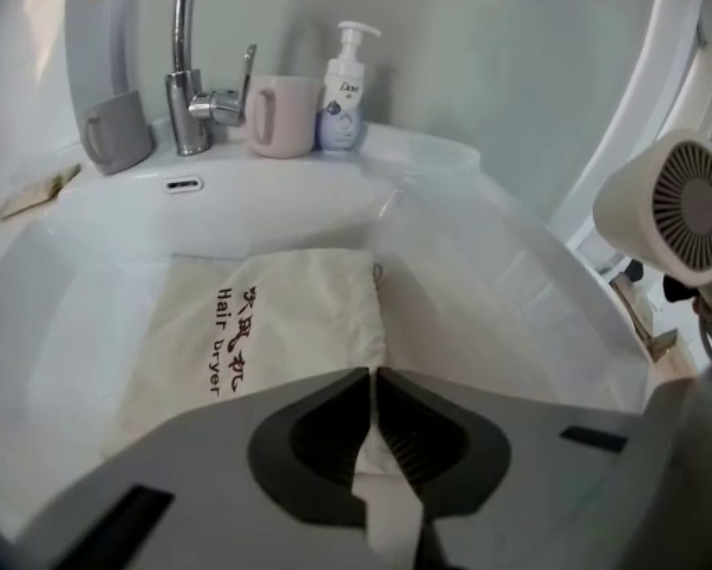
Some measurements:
The scene depth at the soap bottle @ (342, 89) is 0.19 metres.
Comparing the surface at (402, 90) and the surface at (269, 207), the more distant object is the surface at (402, 90).
The camera sees the surface at (200, 255) at a depth of 0.26 metres.
Comparing the surface at (294, 118) and the surface at (273, 176), the more distant object is the surface at (273, 176).
The scene depth at the surface at (492, 113) is 0.38 metres.
The camera is separated from the surface at (175, 255) by 0.25 metres.
